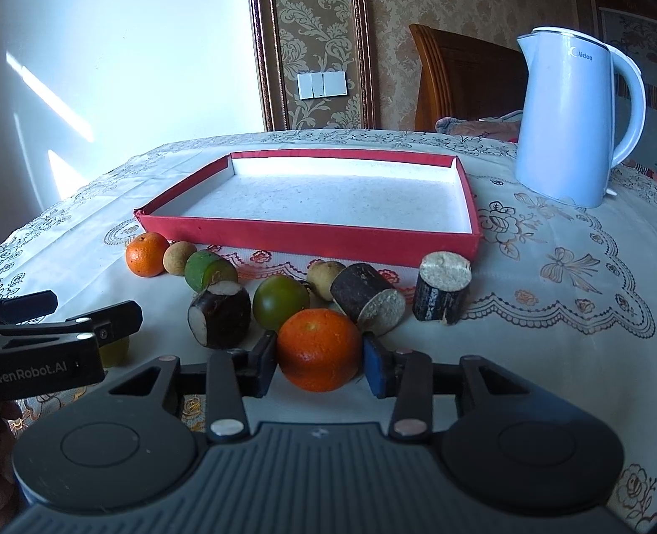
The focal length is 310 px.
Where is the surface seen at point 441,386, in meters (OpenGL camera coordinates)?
(0.035, -0.036, -0.086)

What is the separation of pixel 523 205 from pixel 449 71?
1.054 metres

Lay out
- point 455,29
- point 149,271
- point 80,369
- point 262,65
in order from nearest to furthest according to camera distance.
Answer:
point 80,369 → point 149,271 → point 262,65 → point 455,29

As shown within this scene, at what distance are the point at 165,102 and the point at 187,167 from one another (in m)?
0.523

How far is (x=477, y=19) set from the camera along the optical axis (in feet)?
3.423

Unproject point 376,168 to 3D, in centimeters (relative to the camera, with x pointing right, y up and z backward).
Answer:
(6.0, 12.2, -37.4)

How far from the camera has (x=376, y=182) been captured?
1.190 feet

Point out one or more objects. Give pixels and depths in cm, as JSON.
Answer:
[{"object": "counter", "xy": [538, 298], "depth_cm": 18.6}]

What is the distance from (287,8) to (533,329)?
1.071 m

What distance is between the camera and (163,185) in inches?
17.71

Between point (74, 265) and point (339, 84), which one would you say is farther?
point (339, 84)

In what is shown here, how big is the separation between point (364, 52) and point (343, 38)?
9.5 centimetres

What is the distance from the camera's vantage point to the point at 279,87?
0.878 meters

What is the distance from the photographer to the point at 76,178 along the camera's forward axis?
787 millimetres

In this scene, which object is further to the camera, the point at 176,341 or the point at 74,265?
the point at 74,265

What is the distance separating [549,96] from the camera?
277 millimetres

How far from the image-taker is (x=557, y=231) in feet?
0.839

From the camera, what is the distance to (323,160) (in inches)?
15.34
